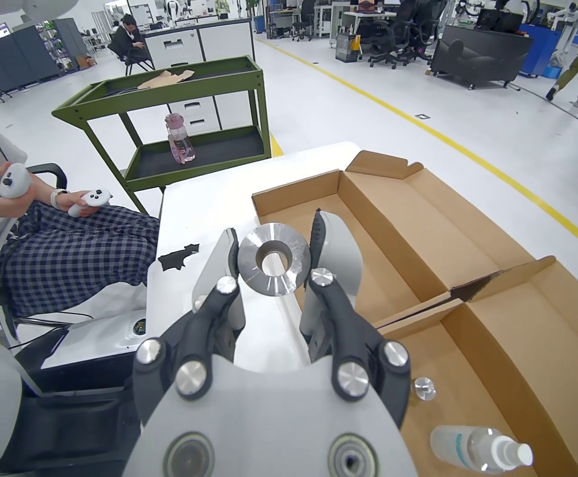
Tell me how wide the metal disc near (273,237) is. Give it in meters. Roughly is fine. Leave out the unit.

0.04

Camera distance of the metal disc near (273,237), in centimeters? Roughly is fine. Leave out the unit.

11

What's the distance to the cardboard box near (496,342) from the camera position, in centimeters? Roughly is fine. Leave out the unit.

23

